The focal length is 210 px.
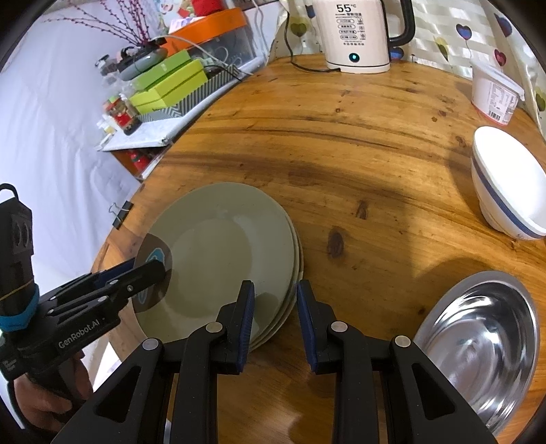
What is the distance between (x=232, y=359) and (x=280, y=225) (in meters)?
0.095

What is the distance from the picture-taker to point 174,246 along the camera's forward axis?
6.84 inches

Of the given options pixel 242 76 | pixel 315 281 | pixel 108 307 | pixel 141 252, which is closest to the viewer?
pixel 108 307

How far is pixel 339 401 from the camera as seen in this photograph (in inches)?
1.63

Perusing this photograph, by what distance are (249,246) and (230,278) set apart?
0.027m

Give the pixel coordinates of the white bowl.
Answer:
(507, 183)

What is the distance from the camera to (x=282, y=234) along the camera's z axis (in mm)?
139

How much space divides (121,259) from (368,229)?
0.298 m

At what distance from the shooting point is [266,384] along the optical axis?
11.7 cm

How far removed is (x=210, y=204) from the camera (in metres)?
0.178

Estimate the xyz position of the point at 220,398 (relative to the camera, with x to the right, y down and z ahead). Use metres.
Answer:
(-0.041, 0.136, 0.117)

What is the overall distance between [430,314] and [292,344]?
0.094 metres

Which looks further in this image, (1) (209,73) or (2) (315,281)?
(1) (209,73)

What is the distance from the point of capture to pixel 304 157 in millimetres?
220

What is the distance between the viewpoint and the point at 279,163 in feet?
0.741

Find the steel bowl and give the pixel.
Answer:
(486, 345)

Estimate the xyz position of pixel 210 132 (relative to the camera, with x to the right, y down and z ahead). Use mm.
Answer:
(-105, -151, 320)

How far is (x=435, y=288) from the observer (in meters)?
0.116

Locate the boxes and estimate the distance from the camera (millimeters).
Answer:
(170, 84), 391 millimeters

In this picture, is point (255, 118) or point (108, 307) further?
point (255, 118)
